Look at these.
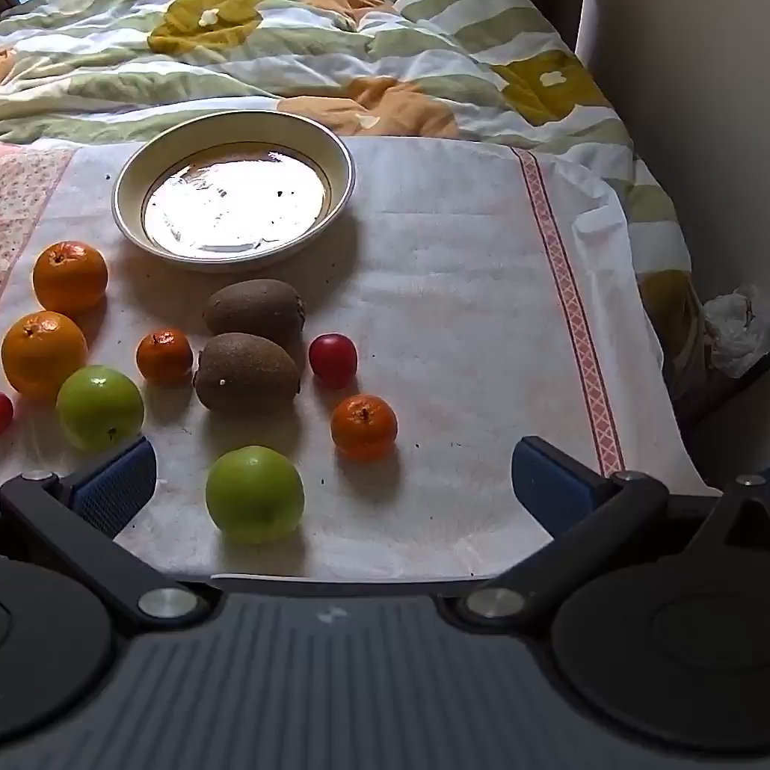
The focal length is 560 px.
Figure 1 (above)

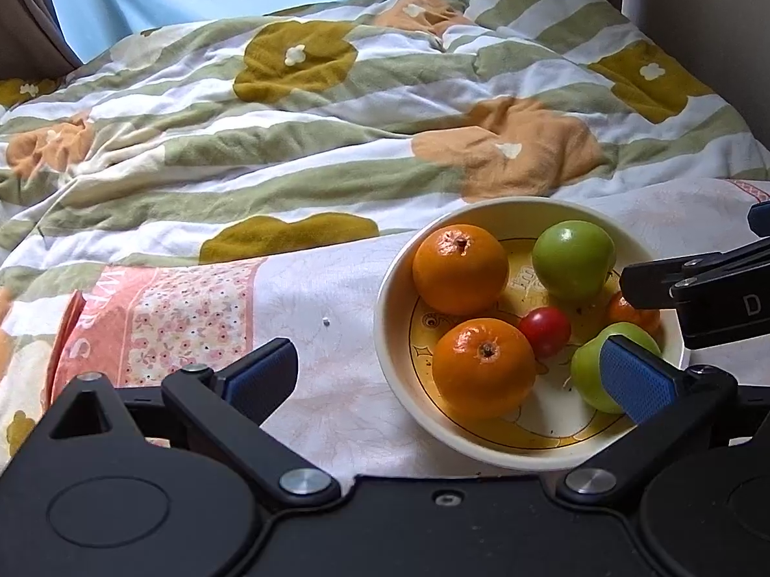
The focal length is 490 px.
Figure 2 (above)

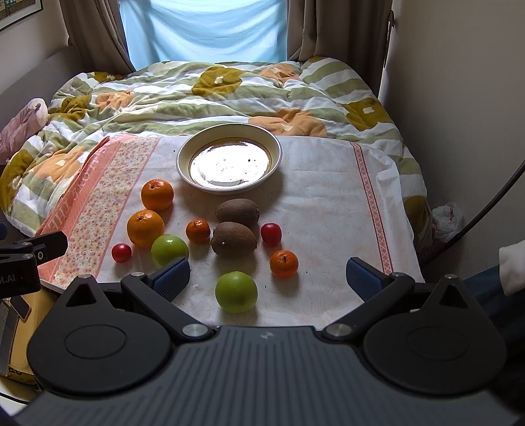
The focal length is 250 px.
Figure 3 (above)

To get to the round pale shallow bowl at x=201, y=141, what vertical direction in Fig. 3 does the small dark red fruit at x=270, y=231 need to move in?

up

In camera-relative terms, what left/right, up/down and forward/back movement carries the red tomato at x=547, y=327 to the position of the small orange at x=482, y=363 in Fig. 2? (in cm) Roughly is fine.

left by 4 / down by 1 / back by 4

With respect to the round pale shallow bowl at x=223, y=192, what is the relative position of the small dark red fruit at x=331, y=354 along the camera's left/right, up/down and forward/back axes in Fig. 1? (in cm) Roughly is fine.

right by 9 / down by 13 / back by 12

